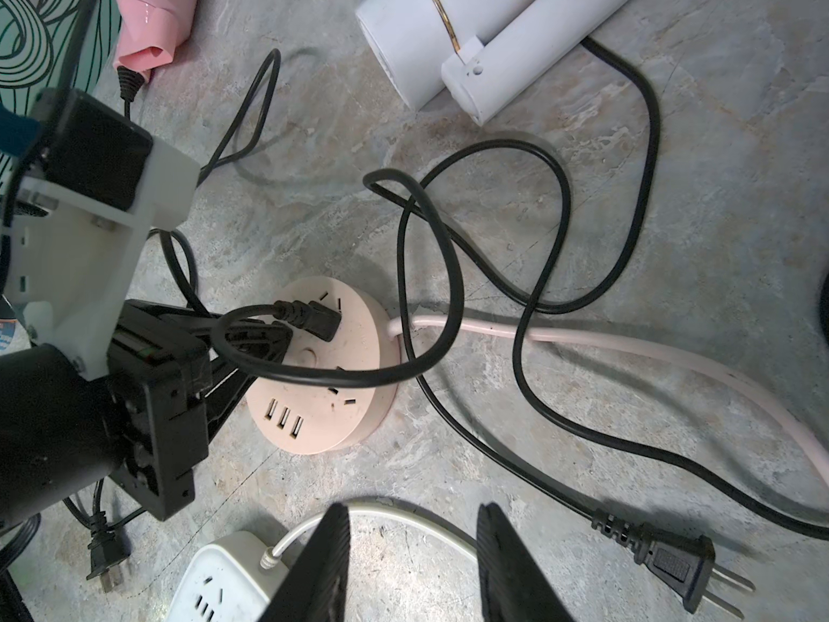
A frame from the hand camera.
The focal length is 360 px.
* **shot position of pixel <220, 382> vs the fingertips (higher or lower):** Higher.
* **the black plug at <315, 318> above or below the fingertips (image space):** Above.
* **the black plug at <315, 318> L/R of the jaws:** Left.
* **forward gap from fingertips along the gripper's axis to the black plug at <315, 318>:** 0.139 meters.
